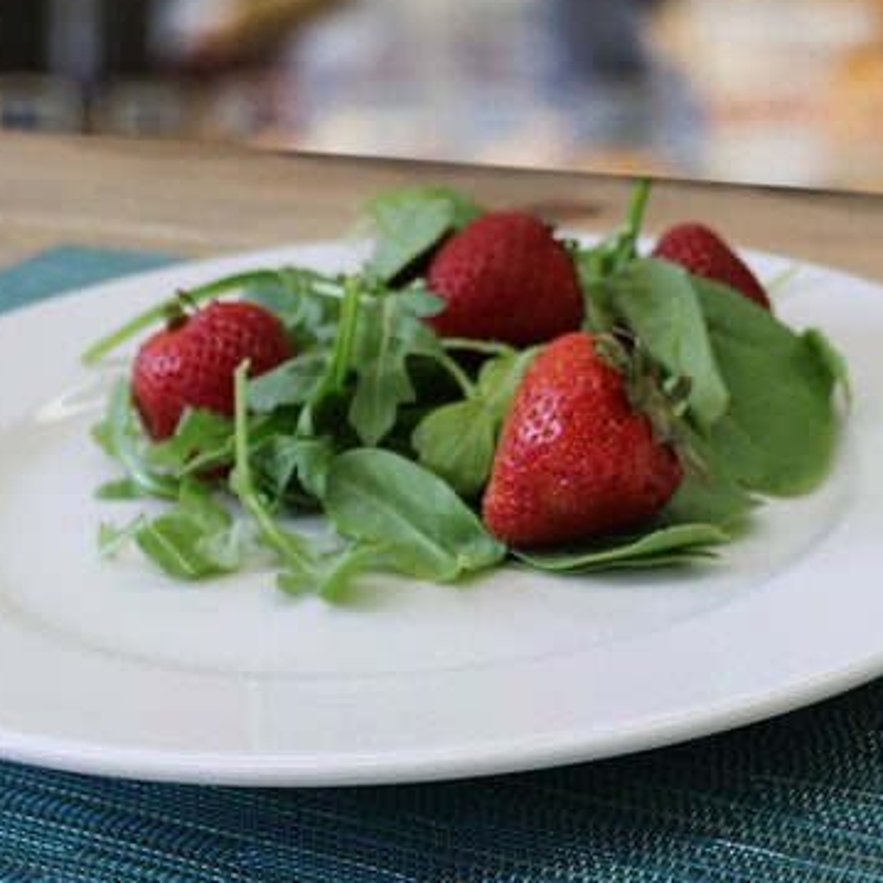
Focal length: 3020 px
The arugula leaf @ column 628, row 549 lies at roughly 54.6 cm from the camera.
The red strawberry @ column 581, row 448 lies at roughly 54.9 cm from the camera.
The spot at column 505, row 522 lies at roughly 55.6 cm from the camera.
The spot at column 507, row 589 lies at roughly 55.1 cm from the camera.
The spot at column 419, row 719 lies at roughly 49.2 cm from the camera.
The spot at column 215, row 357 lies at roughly 61.3 cm from the camera.
